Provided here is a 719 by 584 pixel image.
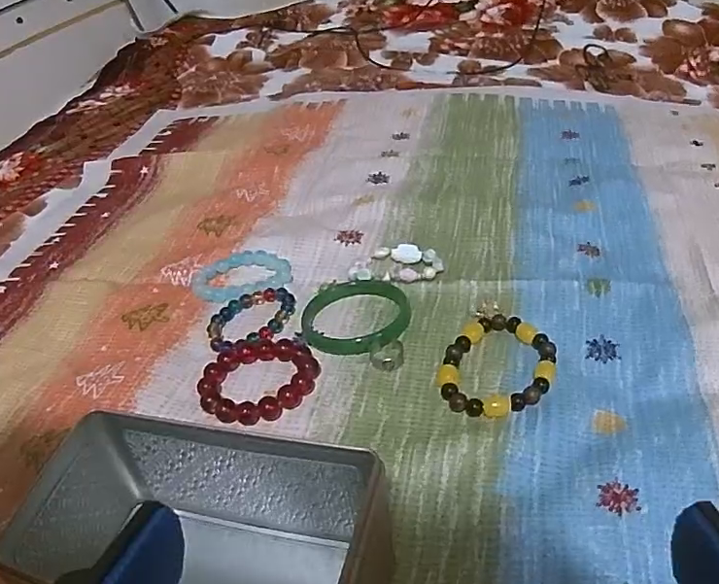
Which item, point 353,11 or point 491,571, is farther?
point 353,11

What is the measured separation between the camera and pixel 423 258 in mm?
449

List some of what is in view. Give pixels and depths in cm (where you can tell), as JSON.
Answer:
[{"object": "green bangle", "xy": [356, 315]}, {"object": "red bead bracelet", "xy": [260, 376]}, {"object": "yellow-and-dark bead bracelet", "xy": [497, 366]}, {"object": "open empty metal tin", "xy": [237, 495], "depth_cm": 25.8}]

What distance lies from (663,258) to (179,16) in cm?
119.9

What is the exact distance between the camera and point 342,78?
855 mm

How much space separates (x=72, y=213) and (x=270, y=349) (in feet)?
1.290

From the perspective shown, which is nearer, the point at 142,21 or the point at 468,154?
the point at 468,154

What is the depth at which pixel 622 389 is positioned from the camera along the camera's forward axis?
0.314 meters

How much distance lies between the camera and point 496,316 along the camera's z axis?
1.245ft

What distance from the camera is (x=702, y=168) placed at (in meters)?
0.526

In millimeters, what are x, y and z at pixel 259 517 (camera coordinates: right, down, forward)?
(-49, 104, 263)

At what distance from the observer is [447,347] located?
36.1cm

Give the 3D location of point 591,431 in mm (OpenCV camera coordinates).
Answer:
(121, 73, 291)

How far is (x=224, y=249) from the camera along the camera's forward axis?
502mm

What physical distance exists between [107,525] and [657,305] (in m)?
0.358

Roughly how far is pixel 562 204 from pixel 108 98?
83.5 cm

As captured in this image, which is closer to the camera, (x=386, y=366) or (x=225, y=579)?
(x=225, y=579)

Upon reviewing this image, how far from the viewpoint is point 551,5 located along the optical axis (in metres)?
0.951
